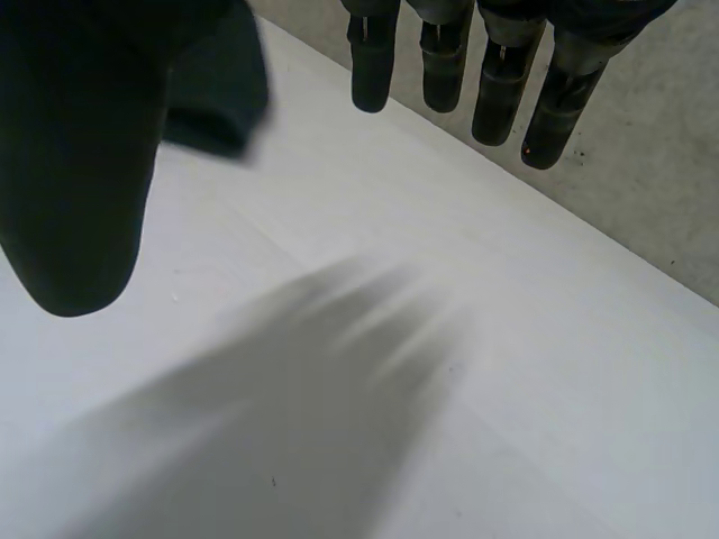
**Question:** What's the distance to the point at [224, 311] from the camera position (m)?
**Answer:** 0.198 m

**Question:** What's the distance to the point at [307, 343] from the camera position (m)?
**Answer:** 0.204 m

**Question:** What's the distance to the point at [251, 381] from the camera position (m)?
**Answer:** 0.176 m

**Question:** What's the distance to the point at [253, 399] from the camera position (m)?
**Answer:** 0.170 m

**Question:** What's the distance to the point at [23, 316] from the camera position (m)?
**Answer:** 0.159 m

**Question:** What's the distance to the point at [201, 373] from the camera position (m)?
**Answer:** 0.170 m

